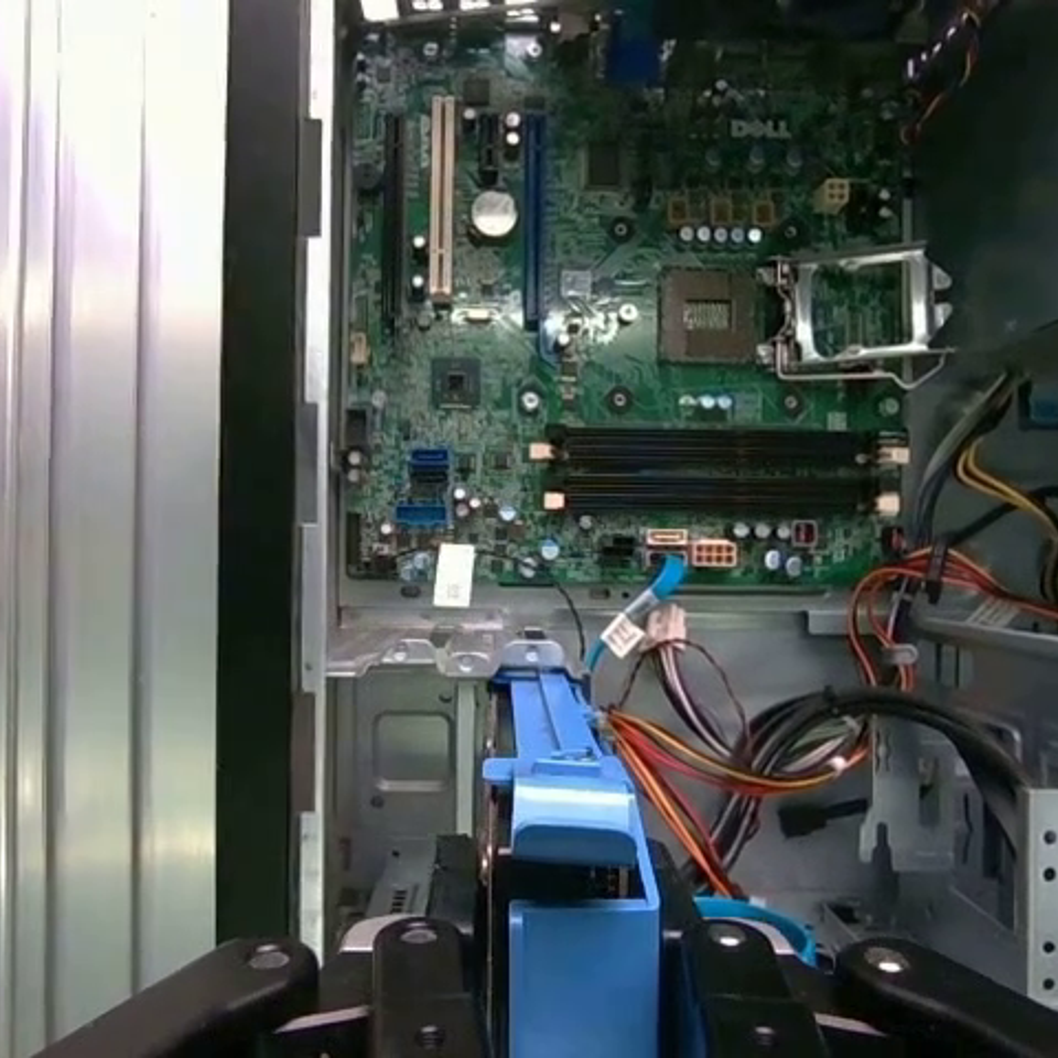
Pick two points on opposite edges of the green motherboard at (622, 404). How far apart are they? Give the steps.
True span ≈ 22.0 cm
Opposite edges: (619, 582), (628, 84)
Span in pixels = √((628 - 619)² + (582 - 84)²) = 498 px
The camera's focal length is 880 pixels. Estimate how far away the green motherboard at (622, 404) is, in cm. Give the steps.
Distance = focal length · true span / span in pixels = 880 · 22.0 / 498 = 38.9 cm
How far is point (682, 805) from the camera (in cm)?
33.3
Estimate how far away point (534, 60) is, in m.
0.383
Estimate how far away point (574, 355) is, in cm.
38.1
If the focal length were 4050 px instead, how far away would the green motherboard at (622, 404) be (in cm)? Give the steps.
Distance = focal length · true span / span in pixels = 4050 · 22.0 / 498 = 178.9 cm
